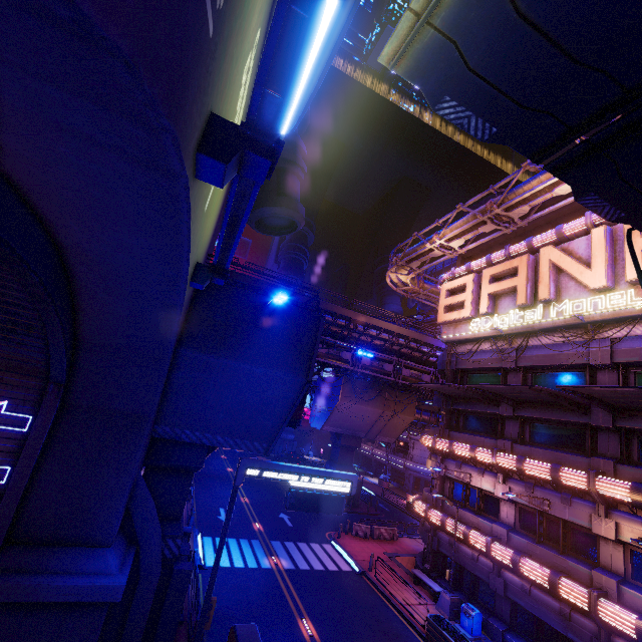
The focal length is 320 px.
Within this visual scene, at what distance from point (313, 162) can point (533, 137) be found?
75298mm

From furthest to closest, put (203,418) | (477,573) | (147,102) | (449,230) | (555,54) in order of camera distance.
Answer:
(449,230) > (477,573) > (203,418) > (555,54) > (147,102)

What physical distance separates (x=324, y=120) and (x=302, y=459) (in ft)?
224

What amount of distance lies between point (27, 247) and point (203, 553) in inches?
834

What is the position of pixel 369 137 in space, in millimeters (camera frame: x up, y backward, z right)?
(40849, -71625, 10856)

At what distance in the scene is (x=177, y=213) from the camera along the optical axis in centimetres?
450

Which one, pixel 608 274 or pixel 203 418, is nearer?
pixel 203 418

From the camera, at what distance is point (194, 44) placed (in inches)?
85.3

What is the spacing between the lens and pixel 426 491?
965 inches

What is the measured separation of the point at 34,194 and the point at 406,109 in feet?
296

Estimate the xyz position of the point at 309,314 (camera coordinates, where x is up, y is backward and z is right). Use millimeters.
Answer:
(265, -13047, -469)

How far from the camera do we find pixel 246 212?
543 centimetres

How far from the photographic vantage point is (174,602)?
1224 cm

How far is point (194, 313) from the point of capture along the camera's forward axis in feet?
37.2

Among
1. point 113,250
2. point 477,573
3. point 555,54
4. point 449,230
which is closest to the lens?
point 555,54

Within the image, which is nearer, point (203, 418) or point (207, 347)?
point (207, 347)

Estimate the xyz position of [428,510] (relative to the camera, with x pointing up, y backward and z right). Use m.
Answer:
(-13.07, -22.19, 7.45)

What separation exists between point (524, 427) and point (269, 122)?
21.9 meters

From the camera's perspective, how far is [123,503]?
32.6 feet

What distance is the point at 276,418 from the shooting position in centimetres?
1354

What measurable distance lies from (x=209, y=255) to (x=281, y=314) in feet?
11.8

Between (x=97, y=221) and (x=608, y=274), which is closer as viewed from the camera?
(x=97, y=221)

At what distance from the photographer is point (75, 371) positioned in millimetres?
9633
